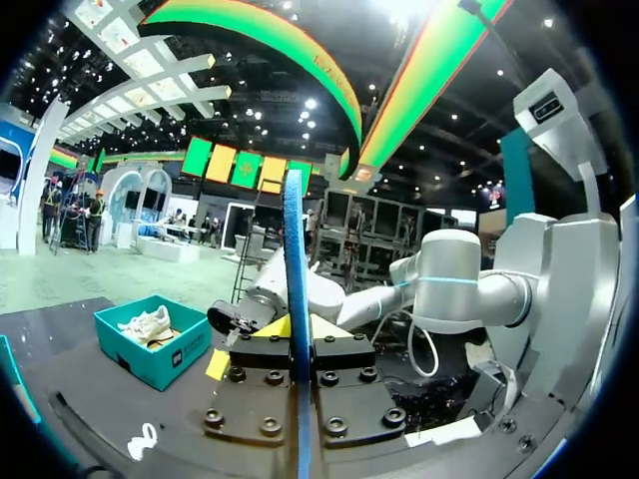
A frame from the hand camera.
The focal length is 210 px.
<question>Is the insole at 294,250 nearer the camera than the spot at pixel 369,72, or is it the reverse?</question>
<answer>insole at 294,250</answer>
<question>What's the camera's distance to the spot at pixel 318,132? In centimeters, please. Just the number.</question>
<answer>613.8</answer>
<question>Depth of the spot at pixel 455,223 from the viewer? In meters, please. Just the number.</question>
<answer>2.214</answer>
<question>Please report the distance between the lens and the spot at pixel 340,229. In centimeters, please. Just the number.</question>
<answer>234.4</answer>
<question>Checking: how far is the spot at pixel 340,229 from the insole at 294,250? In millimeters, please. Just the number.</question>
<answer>2282</answer>
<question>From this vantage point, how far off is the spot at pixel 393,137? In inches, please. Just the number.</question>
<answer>202.4</answer>
